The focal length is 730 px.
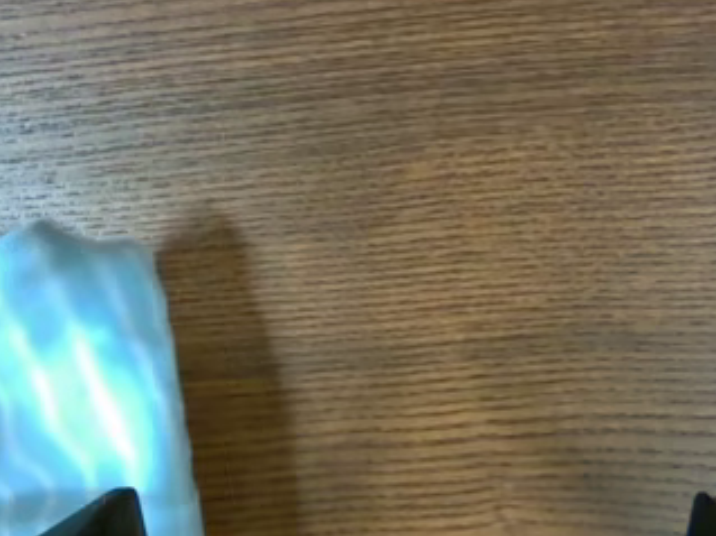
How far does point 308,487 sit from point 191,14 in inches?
4.46

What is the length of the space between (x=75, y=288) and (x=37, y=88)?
55 mm

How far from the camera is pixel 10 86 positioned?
0.178 m

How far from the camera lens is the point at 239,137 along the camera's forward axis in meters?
0.171

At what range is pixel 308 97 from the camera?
16.7cm

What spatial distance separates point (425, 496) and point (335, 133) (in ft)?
0.286

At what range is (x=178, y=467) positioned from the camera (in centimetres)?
15.6

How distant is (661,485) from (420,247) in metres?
0.078

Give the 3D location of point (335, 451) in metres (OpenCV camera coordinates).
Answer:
(-0.005, 0.043, 0.173)

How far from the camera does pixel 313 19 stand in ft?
0.544

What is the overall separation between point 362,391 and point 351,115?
0.064 metres

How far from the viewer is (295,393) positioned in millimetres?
174

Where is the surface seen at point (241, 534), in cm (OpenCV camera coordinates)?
(-2.7, 6.4, 17.8)

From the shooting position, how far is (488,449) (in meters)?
0.168

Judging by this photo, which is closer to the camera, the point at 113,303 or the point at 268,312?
the point at 113,303

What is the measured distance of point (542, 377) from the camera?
0.539 ft

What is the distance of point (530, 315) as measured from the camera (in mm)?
164

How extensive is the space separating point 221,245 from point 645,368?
0.102 metres

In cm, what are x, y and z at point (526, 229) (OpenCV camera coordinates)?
(3.8, -0.9, 16.2)
